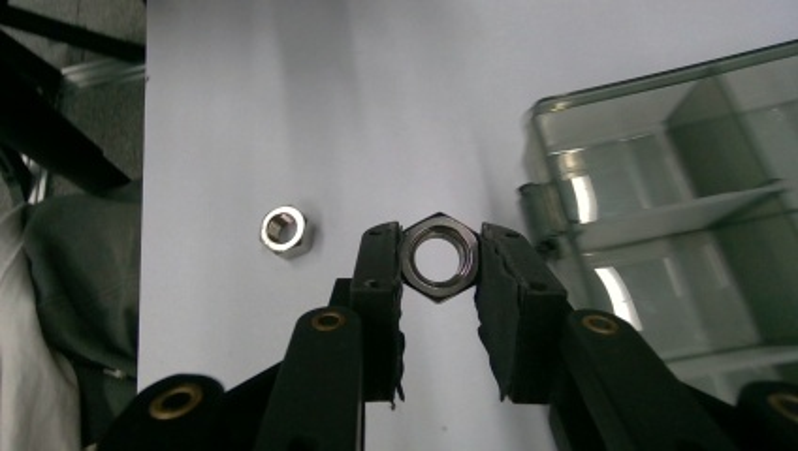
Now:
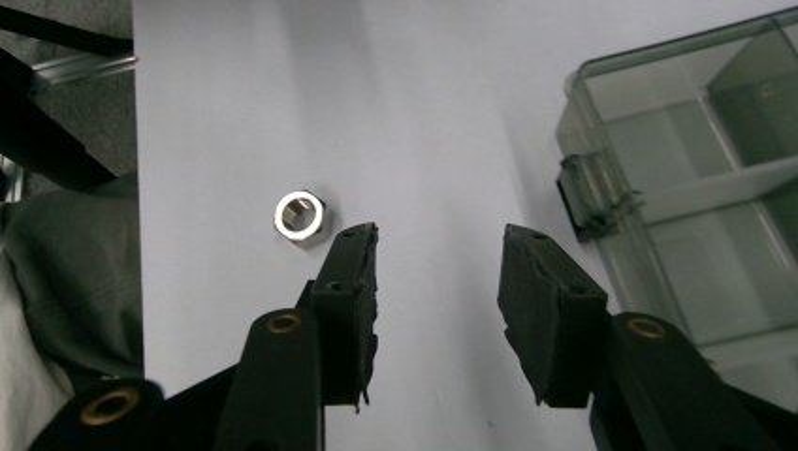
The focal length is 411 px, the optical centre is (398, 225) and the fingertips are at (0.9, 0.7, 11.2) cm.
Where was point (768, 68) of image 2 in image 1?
[710, 109]
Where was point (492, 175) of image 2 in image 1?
[462, 197]
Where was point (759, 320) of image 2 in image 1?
[700, 341]
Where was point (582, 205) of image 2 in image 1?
[534, 230]
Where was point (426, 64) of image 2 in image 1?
[407, 92]
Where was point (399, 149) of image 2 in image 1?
[378, 170]
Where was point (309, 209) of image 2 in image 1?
[291, 223]
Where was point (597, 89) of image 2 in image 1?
[552, 124]
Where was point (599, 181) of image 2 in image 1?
[549, 209]
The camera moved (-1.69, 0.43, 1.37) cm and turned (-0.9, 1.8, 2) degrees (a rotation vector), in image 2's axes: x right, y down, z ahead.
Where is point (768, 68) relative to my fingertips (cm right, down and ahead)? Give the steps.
Match in image 1: (710, 109)
Lens distortion: small
With the camera's turn undone = (710, 109) rotated by (0.9, -1.8, -2) degrees = (687, 94)
Parallax in x = 687 - 768 = -81 px
Pixels from centre = 687 - 398 = 289 px
Depth = (focal length * move right - pixels from centre * move ahead) / parallax = (411 * (-1.69) - 289 * 1.37) / (-81) = (-694.59 - 395.93) / (-81) = -1090.52 / (-81) = 13.5 cm
Right of the camera: about 12.3 cm
Down from the camera: about -5.2 cm
From the fingertips = (right, down, depth) - fingertips = (12.3, -5.2, 13.5) - (0.9, 0.7, 11.2) = (11.4, -5.9, 2.3) cm
Is that point where the fingertips would close? no
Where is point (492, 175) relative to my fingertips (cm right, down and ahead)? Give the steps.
Match in image 1: (462, 197)
Lens distortion: small
With the camera's turn undone = (462, 197) rotated by (0.9, -1.8, -2) degrees = (448, 189)
Parallax in x = 448 - 492 = -44 px
Pixels from centre = 448 - 398 = 50 px
Depth = (focal length * move right - pixels from centre * move ahead) / parallax = (411 * (-1.69) - 50 * 1.37) / (-44) = (-694.59 - 68.5) / (-44) = -763.09 / (-44) = 17.3 cm
Right of the camera = (x - centre x) * depth / focal length = (492 - 398) * 17.3 / 411 = 4.0 cm
Down from the camera = (y - centre y) * depth / focal length = (175 - 225) * 17.3 / 411 = -2.1 cm
From the fingertips = (right, down, depth) - fingertips = (4.0, -2.1, 17.3) - (0.9, 0.7, 11.2) = (3.1, -2.8, 6.1) cm
Is that point where the fingertips would close? no
